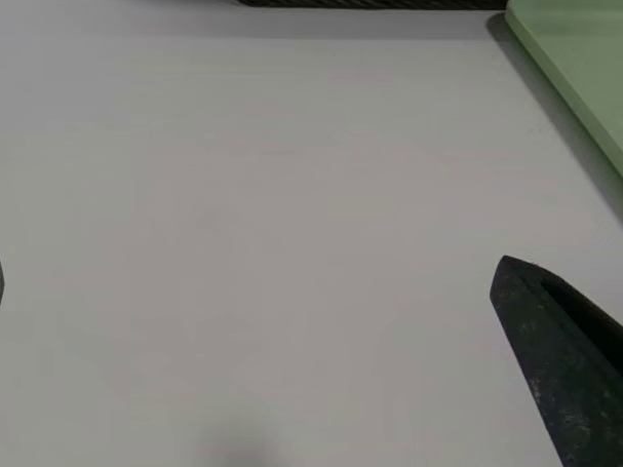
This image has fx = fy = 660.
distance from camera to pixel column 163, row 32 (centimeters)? Looks like 41.3 centimeters.
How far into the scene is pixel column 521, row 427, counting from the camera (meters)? About 0.213 meters from the camera.
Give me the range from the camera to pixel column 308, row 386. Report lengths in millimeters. Looks like 214 millimeters.
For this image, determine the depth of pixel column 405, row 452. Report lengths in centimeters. Depth: 20.0 centimeters.
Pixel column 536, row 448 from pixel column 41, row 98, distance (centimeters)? Around 28.2 centimeters, point to point.
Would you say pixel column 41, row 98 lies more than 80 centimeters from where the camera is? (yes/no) No
